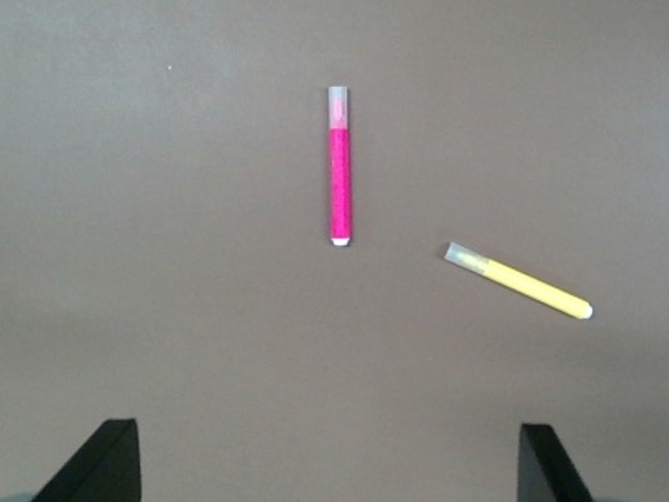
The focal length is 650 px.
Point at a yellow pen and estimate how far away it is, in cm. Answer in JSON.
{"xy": [466, 259], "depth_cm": 55.0}
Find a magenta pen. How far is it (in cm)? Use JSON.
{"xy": [336, 94], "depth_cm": 54.4}
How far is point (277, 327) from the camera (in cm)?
56.3
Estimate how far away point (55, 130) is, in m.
0.556
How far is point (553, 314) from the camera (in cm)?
55.6
